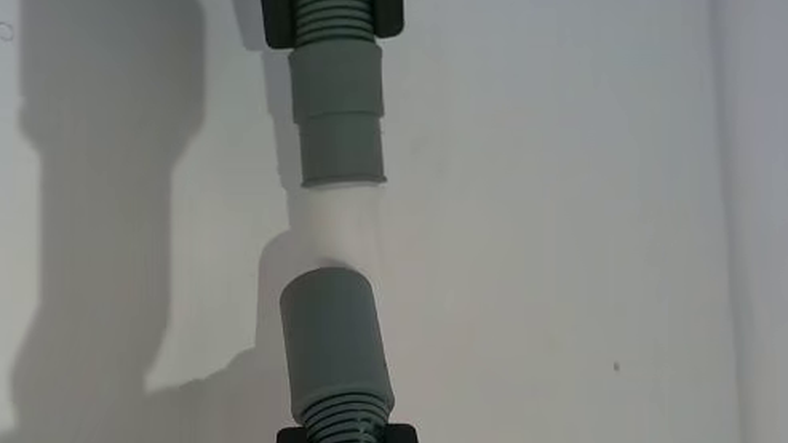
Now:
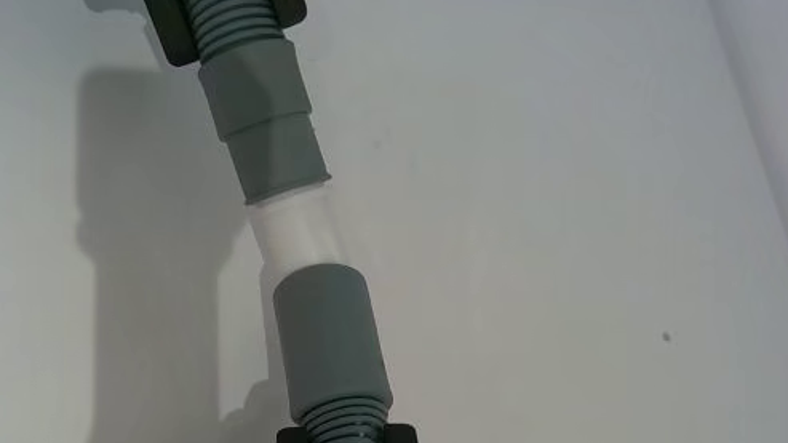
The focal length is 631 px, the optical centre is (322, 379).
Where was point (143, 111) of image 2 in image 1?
[201, 75]
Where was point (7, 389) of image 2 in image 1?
[40, 321]
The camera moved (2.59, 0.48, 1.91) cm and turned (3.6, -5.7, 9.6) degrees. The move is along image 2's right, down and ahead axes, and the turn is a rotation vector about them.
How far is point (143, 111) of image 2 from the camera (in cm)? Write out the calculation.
In image 1: (201, 75)
Lens distortion: small
With the camera's turn undone = (201, 75) rotated by (-3.6, 5.7, -9.6) degrees = (224, 145)
Shift in x = 224 - 143 = 81 px
Pixels from centre = 224 - 322 = -98 px
Depth = (focal length × move right - pixels from centre × move ahead) / shift = (631 × 2.59 - (-98) × 1.91) / 81 = (1634.29 - (-187.18)) / 81 = 1821.47 / 81 = 22.5 cm
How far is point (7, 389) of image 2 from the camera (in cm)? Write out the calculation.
In image 1: (40, 321)
Lens distortion: small
With the camera's turn undone = (40, 321) rotated by (-3.6, 5.7, -9.6) degrees = (110, 403)
Shift in x = 110 - 7 = 103 px
Pixels from centre = 110 - 322 = -212 px
Depth = (focal length × move right - pixels from centre × move ahead) / shift = (631 × 2.59 - (-212) × 1.91) / 103 = (1634.29 - (-404.92)) / 103 = 2039.21 / 103 = 19.8 cm
